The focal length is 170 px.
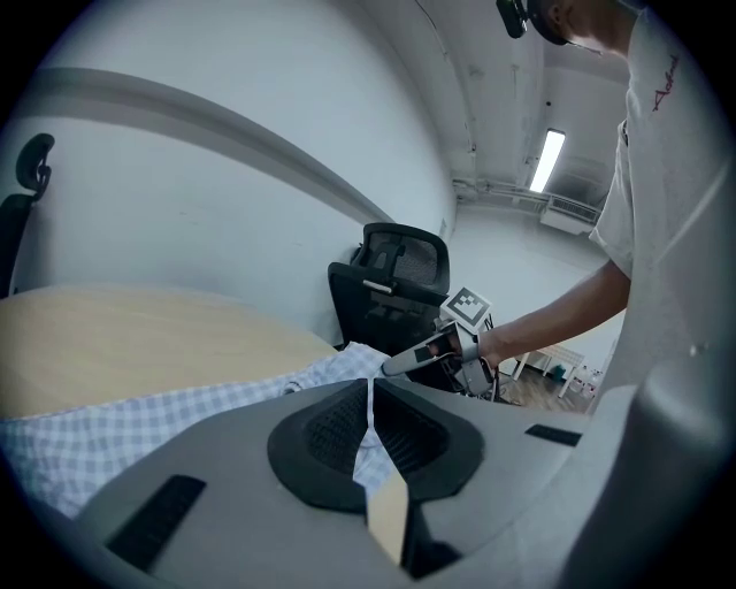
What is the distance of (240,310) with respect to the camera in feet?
1.468

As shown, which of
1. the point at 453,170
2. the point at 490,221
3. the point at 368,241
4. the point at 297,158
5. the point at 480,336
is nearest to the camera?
the point at 480,336

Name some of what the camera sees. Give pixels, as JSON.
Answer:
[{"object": "fabric", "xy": [138, 426]}]

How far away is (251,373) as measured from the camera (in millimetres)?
233

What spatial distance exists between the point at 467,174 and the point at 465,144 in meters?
0.756

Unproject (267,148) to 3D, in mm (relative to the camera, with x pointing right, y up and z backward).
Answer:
(-548, 795, -699)

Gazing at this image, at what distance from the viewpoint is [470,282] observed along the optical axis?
10.821 feet

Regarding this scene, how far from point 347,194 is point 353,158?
0.287 m

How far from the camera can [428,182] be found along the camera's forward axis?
79.51 inches

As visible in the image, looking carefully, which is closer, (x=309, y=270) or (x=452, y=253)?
(x=309, y=270)

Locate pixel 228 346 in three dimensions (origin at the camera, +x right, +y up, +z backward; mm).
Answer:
(-268, -99, -274)

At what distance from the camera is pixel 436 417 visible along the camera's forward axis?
6.1 cm

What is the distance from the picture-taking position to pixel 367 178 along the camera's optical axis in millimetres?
1189

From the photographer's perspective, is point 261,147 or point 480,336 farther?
point 261,147

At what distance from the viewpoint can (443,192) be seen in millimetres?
2563

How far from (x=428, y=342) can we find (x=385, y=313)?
0.308 m

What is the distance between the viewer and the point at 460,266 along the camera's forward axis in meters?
3.437

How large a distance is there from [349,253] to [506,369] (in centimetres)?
280.7
